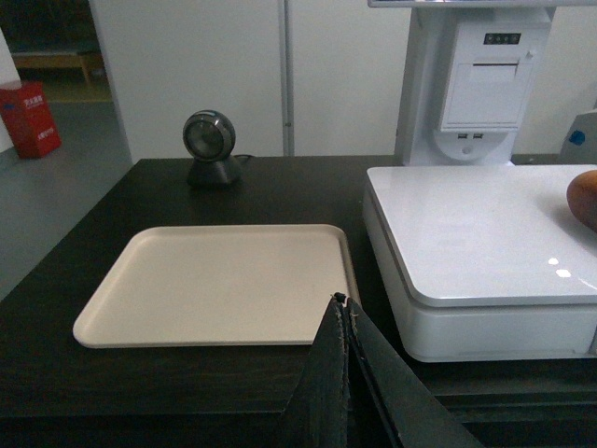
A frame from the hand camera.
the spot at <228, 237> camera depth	550 mm
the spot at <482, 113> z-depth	546 mm
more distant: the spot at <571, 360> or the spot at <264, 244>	The spot at <264, 244>
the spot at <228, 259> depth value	504 mm
